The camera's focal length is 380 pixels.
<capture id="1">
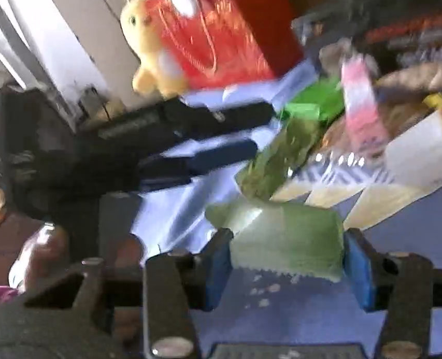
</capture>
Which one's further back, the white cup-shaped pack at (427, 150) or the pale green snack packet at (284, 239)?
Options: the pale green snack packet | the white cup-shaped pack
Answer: the white cup-shaped pack
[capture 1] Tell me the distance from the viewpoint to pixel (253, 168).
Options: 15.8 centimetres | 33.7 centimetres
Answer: 33.7 centimetres
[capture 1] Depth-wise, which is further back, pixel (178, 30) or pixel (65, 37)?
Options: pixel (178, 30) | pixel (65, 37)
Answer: pixel (65, 37)
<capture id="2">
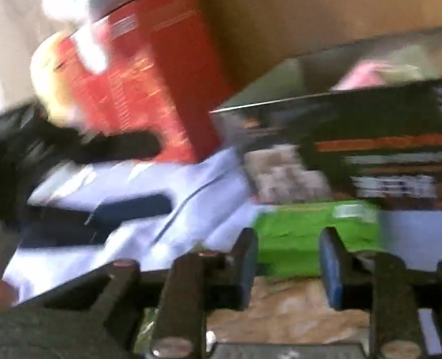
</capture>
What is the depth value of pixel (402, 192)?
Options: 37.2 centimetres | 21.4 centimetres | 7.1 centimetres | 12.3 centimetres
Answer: 21.4 centimetres
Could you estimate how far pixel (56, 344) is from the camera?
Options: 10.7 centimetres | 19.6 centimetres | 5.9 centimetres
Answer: 5.9 centimetres
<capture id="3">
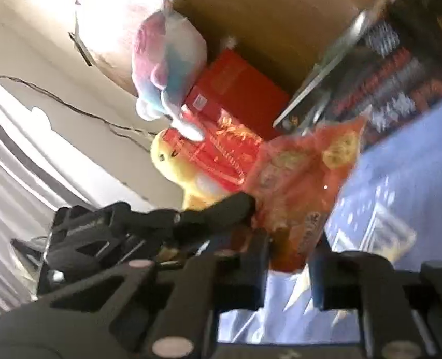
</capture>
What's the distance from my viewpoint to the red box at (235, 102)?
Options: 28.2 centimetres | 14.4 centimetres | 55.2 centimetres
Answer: 55.2 centimetres
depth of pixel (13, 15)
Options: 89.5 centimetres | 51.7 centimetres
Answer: 89.5 centimetres
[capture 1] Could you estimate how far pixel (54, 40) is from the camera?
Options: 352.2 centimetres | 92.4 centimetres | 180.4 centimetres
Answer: 92.4 centimetres
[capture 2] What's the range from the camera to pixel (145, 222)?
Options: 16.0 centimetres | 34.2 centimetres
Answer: 34.2 centimetres
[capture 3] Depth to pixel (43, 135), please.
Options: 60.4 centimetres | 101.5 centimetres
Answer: 101.5 centimetres
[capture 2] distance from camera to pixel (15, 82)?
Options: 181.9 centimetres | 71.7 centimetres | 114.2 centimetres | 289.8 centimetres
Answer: 71.7 centimetres
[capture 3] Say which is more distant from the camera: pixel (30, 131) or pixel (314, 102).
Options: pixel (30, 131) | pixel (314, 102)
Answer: pixel (30, 131)
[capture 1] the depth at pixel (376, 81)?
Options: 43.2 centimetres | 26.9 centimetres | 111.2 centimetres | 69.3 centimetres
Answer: 26.9 centimetres
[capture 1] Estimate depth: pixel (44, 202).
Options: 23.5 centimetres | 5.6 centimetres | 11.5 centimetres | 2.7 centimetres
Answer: 23.5 centimetres
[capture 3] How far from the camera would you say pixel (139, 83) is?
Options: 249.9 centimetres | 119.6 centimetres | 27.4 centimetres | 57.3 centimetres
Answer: 57.3 centimetres
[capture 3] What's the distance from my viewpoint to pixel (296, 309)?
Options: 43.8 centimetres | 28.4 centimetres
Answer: 28.4 centimetres
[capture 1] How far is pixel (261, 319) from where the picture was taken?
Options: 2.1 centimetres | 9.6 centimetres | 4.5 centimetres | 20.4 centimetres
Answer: 20.4 centimetres
